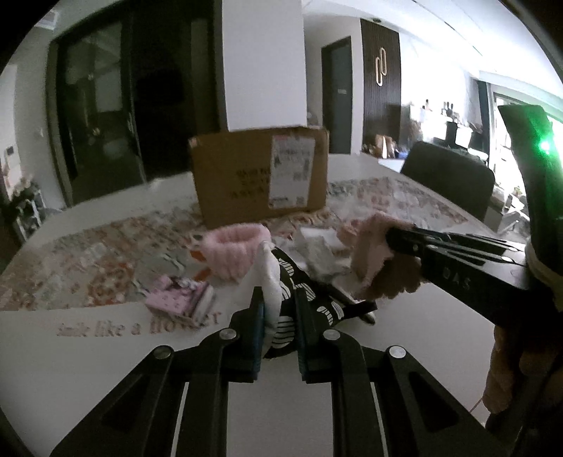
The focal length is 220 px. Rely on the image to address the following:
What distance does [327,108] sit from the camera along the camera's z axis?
10.416ft

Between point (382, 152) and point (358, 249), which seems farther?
point (382, 152)

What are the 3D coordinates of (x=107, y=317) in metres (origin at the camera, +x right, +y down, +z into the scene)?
(-0.228, 0.104, 0.207)

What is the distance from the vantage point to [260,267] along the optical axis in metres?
0.122

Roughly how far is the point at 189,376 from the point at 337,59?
3.776 metres

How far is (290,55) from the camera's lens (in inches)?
45.14

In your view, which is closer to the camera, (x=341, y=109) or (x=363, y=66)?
(x=363, y=66)

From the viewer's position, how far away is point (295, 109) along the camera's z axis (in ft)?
4.622

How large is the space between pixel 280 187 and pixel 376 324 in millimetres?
264

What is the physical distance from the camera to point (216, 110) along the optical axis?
4.255 feet

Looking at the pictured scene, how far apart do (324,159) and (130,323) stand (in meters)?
0.393

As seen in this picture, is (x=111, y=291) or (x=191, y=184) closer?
(x=111, y=291)

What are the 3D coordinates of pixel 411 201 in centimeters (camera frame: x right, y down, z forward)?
(32.6, -9.4, 45.7)

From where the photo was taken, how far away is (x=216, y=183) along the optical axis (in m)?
0.328

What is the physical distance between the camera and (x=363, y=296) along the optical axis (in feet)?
0.556

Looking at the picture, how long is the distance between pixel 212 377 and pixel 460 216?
0.585 m

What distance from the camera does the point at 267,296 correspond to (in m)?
0.105
